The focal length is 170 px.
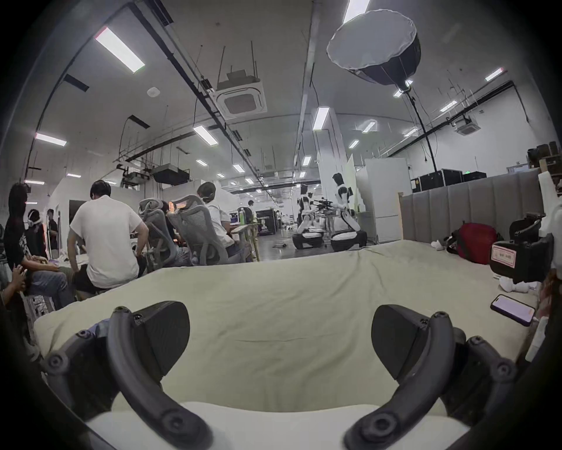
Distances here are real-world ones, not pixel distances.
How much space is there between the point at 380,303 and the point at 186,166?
28.521 ft

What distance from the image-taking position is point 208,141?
13.997 ft

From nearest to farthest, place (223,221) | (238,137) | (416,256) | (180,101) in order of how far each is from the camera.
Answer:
(416,256)
(223,221)
(180,101)
(238,137)

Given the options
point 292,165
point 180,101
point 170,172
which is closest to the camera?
point 180,101

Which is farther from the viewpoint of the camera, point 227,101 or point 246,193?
point 246,193

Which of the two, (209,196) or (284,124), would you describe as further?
(284,124)

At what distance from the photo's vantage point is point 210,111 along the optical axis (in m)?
3.221

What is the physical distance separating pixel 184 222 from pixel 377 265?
54.94 inches

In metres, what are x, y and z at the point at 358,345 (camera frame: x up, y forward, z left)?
(-0.241, 0.255, -0.154)

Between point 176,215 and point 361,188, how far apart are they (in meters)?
3.700

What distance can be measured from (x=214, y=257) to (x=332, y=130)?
654.0 cm

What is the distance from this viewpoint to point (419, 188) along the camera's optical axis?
11.309 ft

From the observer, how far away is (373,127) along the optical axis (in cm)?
620.0

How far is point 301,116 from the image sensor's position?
187.09 inches

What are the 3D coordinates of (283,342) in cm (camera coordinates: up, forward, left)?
(-25.5, 30.9, -0.4)

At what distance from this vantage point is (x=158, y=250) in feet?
4.717

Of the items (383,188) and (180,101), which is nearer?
(383,188)

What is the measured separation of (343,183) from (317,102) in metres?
4.210

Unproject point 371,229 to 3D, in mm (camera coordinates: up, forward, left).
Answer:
(-85, 3202, -1903)

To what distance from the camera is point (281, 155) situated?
8.080m

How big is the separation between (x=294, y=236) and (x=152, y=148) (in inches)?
212.01

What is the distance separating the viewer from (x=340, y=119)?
19.724 feet

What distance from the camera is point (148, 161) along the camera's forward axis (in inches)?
222.23
